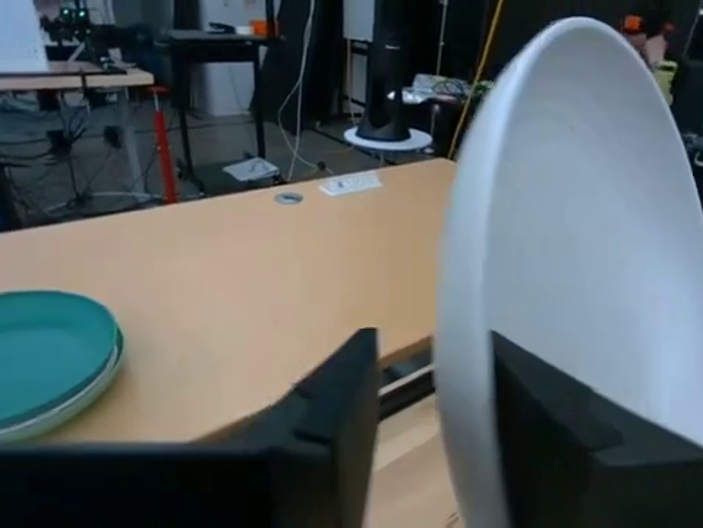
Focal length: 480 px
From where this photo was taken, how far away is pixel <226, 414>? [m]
0.579 meters
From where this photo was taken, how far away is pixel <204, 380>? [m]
0.629 meters
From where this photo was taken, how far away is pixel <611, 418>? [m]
0.062 meters
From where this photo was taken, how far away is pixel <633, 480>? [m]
0.046 meters
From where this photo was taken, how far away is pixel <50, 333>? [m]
0.647 meters
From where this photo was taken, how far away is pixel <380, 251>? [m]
0.979 meters
